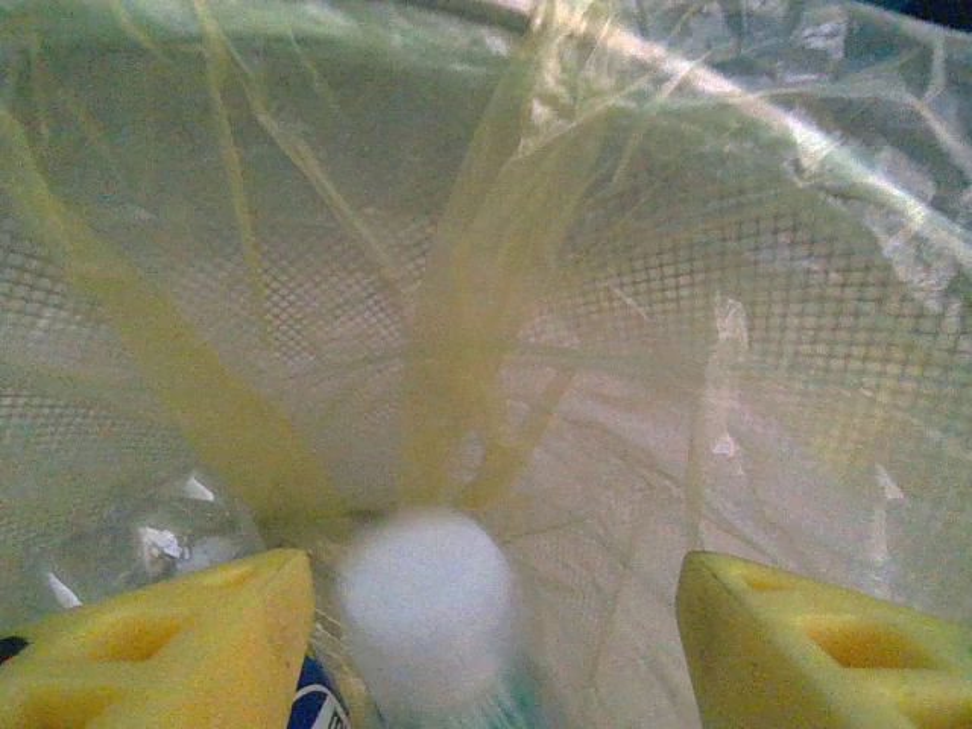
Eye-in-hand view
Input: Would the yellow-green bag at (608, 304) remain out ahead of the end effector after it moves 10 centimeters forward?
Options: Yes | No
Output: No
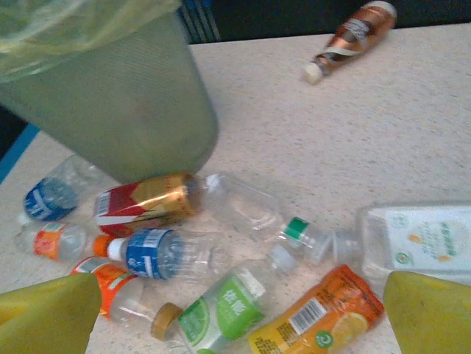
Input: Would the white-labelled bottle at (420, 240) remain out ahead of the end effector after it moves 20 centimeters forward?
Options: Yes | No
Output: No
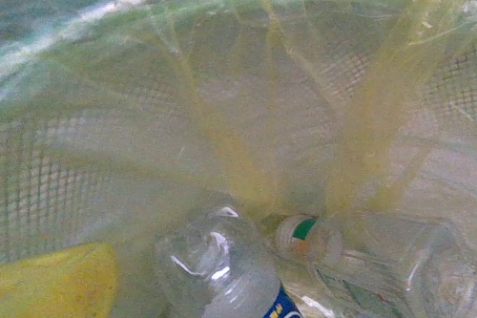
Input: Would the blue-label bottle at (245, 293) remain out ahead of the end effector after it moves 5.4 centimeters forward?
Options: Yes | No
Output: Yes
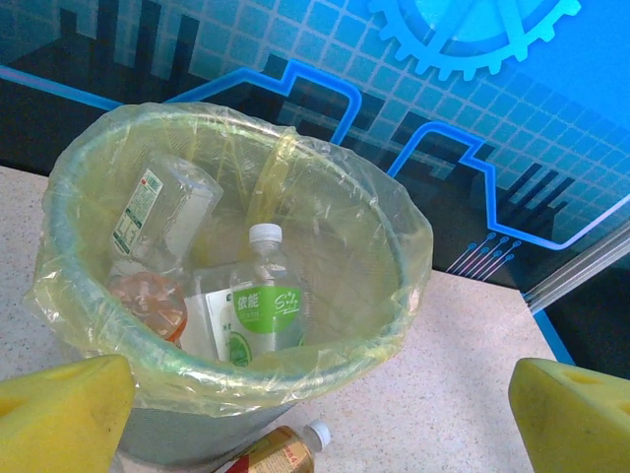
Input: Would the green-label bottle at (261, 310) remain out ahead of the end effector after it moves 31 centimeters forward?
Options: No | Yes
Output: No
